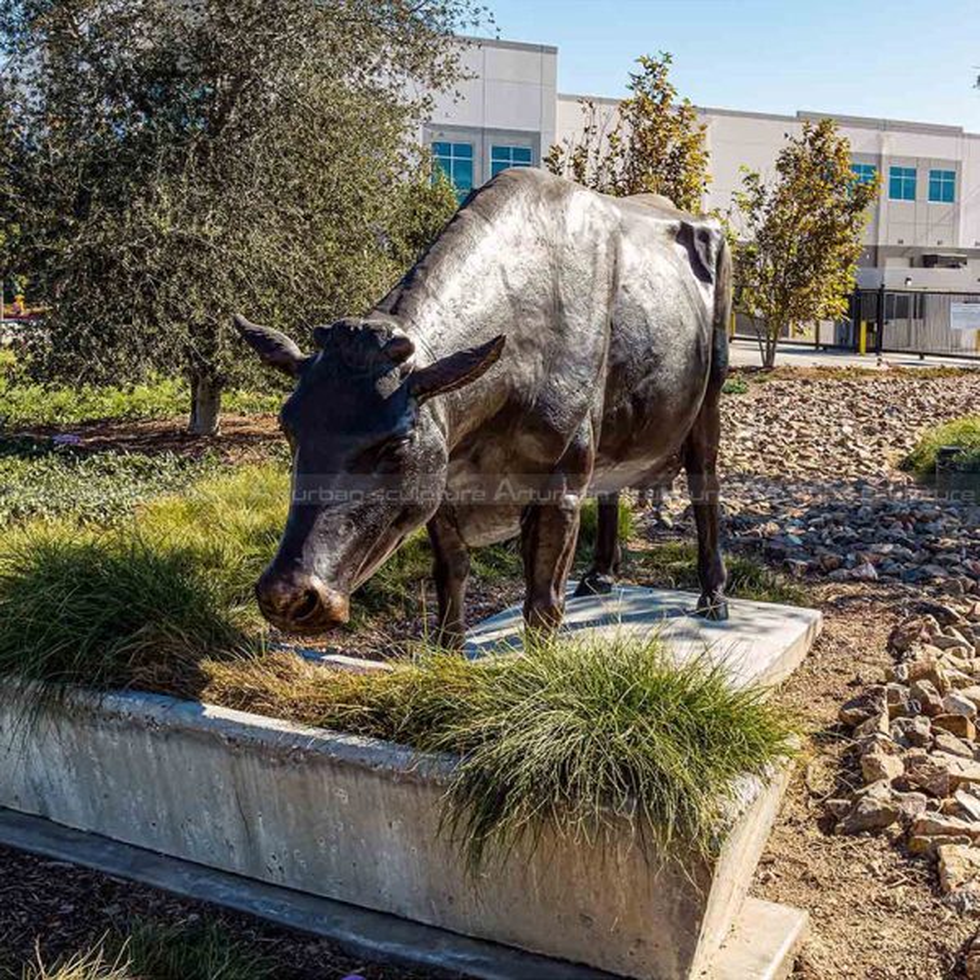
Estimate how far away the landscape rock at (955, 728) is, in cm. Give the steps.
Opposite edges: (934, 717), (976, 737)
Physical span ~ 20.1 cm
Span in pixels = sqrt((976 - 934)**2 + (737 - 717)**2) = 47 px
Focal length ~ 1100 px
Depth = focal length * physical span / span in pixels = 1100 * 20.1 / 47 = 470.4 cm
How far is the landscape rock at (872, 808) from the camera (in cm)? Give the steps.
Opposite edges: (837, 832), (887, 782)
Physical span ~ 25.4 cm
Span in pixels = sqrt((887 - 837)**2 + (832 - 782)**2) = 71 px
Depth = focal length * physical span / span in pixels = 1100 * 25.4 / 71 = 393.5 cm
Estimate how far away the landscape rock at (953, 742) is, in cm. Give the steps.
Opposite edges: (934, 737), (976, 752)
Physical span ~ 18.5 cm
Span in pixels = sqrt((976 - 934)**2 + (752 - 737)**2) = 45 px
Depth = focal length * physical span / span in pixels = 1100 * 18.5 / 45 = 452.2 cm
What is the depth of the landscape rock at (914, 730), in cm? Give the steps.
Opposite edges: (890, 733), (932, 733)
Physical span ~ 17.7 cm
Span in pixels = 932 - 890 = 42 px
Depth = focal length * physical span / span in pixels = 1100 * 17.7 / 42 = 463.6 cm
